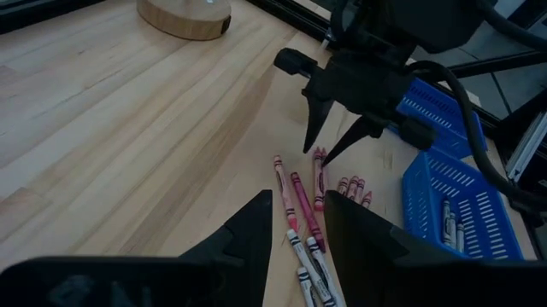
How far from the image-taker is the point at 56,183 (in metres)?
0.225

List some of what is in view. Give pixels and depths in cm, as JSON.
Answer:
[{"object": "crayons", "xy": [318, 174], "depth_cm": 33.1}]

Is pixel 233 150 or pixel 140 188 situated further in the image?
pixel 233 150

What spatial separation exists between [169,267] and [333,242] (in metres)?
0.069

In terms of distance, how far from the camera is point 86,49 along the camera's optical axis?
327 millimetres

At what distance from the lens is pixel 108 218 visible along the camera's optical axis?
0.733 ft

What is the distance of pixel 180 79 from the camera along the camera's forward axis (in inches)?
13.89

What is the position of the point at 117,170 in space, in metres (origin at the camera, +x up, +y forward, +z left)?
(-0.014, 0.250, 0.143)

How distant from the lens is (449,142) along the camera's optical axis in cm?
43.0

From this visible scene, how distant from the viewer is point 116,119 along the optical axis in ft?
0.926

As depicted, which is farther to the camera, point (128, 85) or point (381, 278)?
point (128, 85)

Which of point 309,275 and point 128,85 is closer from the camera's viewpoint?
point 309,275

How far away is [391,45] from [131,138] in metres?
0.260

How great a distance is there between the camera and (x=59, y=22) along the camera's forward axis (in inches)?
13.32

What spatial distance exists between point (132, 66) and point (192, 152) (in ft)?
0.478

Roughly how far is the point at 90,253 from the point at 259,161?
177mm

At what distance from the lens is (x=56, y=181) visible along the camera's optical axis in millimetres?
226

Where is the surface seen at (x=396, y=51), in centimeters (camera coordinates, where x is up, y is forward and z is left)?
(9.2, 24.2, -10.6)
